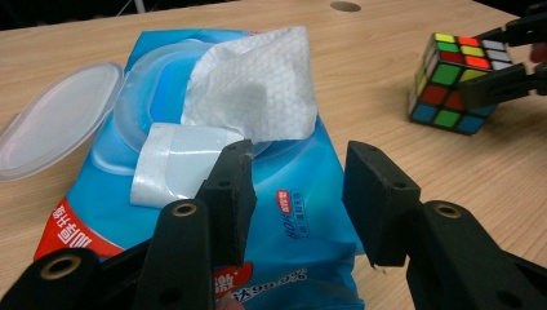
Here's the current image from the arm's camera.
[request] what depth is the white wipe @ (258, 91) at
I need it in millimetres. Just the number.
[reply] 116
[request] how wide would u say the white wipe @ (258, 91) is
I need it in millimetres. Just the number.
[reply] 62
